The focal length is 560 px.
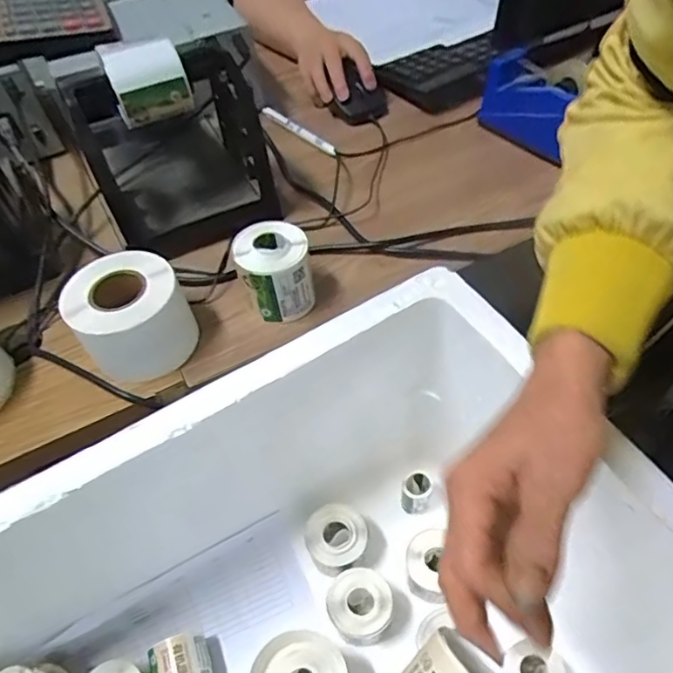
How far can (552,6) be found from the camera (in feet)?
2.63

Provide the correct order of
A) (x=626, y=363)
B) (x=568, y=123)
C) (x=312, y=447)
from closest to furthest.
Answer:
(x=626, y=363) → (x=568, y=123) → (x=312, y=447)

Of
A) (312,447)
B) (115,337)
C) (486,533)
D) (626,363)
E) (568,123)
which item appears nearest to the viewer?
(486,533)

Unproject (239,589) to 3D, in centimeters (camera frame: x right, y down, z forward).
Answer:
(-10.9, 28.4, 60.0)

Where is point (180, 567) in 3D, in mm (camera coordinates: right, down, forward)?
(-158, 235, 546)

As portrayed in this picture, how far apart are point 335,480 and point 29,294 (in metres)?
0.35

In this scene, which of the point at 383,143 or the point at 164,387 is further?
the point at 383,143

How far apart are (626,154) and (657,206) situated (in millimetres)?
32

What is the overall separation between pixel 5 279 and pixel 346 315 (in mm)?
312

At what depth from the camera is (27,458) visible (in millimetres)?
431

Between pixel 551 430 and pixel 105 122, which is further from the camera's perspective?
pixel 105 122

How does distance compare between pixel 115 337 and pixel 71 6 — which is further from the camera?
pixel 71 6

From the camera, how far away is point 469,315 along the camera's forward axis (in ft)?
1.52

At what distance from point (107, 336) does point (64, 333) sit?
10.2 centimetres

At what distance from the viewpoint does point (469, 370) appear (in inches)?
19.76

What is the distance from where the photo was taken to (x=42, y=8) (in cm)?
56.3

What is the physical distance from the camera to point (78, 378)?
1.535 ft

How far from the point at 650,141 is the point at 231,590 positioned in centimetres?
56.0

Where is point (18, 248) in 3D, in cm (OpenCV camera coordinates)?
(-27.8, -7.3, 51.8)

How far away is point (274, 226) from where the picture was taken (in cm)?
48.5

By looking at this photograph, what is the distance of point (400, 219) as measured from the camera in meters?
0.57

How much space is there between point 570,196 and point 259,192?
0.33m

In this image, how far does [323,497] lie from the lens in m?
0.62
